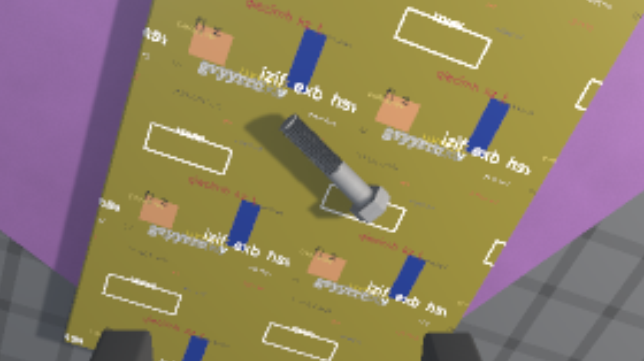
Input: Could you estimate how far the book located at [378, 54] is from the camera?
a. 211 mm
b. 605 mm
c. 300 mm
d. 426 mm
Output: a
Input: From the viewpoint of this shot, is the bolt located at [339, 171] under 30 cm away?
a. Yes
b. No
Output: a
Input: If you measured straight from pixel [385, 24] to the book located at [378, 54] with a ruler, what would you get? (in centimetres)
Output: 1.0 cm.
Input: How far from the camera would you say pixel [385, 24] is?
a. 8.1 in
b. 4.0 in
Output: a
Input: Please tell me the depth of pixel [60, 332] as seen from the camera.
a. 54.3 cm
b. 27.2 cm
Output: b
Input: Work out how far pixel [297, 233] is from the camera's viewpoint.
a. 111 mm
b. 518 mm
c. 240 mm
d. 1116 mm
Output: c
